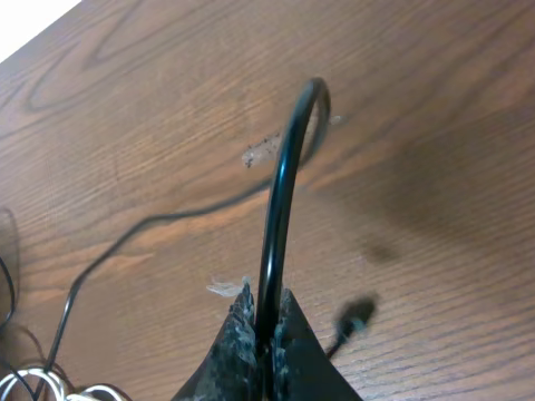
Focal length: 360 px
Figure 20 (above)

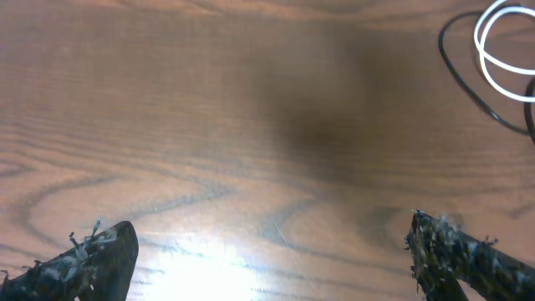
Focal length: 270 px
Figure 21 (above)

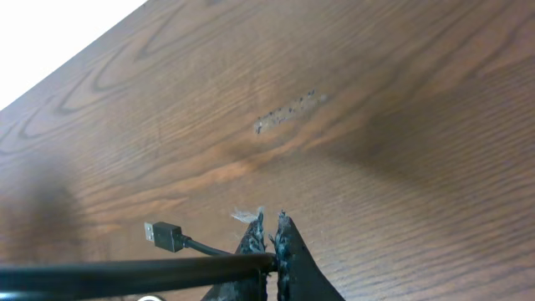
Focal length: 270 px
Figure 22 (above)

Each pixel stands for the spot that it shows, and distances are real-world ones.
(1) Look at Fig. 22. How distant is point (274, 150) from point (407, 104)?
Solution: roughly 12.6 cm
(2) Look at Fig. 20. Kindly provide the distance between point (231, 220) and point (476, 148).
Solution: roughly 17.0 cm
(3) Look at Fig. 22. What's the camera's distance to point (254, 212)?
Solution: roughly 26.3 cm
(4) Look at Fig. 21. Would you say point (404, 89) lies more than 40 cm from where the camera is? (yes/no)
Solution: no
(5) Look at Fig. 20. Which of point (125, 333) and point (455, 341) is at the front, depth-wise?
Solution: point (455, 341)
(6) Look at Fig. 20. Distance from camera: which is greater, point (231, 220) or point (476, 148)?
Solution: point (231, 220)
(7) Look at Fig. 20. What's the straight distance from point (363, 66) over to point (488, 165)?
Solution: roughly 10.8 cm
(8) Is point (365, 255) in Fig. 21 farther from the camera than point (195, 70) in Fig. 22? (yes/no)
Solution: no
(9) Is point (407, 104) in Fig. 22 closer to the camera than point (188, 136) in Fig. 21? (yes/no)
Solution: yes
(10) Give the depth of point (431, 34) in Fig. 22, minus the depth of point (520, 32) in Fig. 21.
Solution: -4.3 cm
